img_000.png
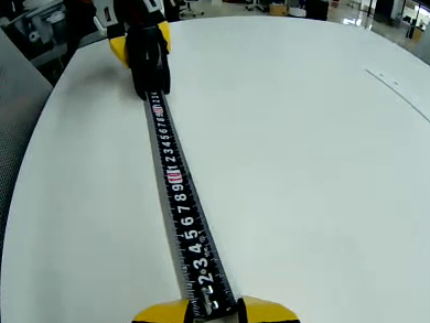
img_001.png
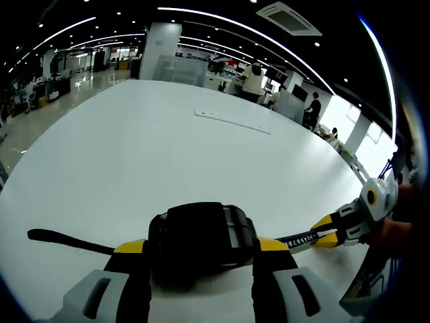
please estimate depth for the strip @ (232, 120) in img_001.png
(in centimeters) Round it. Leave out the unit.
45
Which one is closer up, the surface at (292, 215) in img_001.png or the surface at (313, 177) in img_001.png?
surface at (292, 215) in img_001.png
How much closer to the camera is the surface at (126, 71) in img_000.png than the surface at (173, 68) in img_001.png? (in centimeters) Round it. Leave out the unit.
69
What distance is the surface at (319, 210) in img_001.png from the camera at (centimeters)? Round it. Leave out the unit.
24
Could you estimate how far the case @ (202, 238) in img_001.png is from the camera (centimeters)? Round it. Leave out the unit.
7
